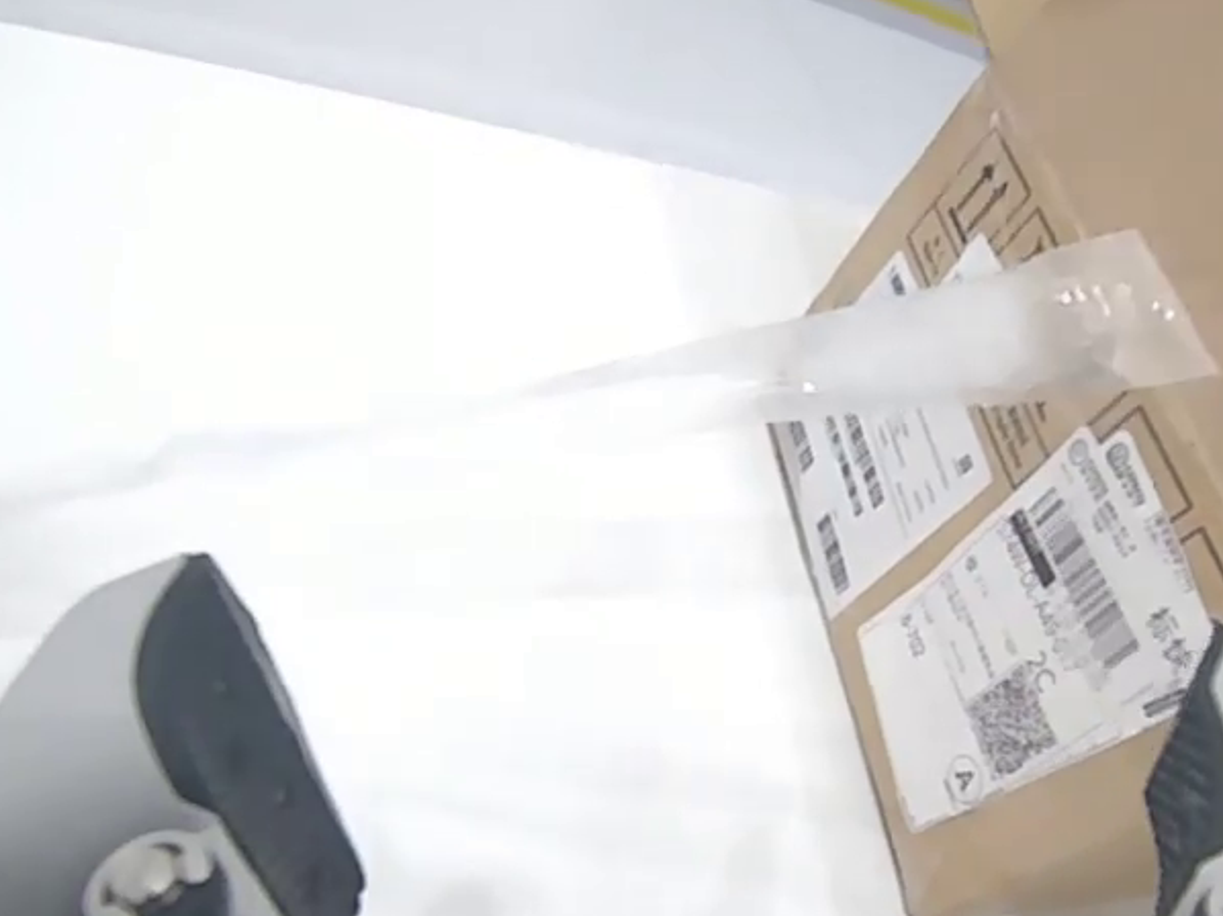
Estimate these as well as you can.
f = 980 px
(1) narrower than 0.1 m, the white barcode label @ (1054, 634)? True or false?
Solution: true
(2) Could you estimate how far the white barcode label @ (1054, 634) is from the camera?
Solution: I'd estimate 30.3 cm.
